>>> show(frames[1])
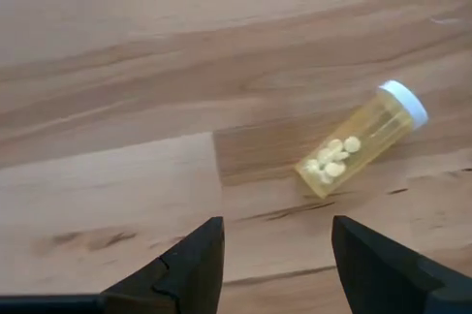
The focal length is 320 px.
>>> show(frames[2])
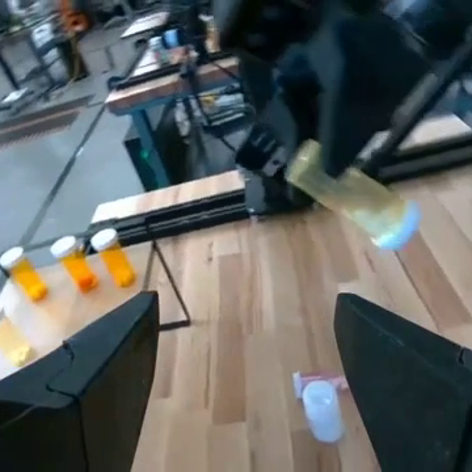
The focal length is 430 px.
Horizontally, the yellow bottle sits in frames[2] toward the left.
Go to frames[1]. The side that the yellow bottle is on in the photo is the right.
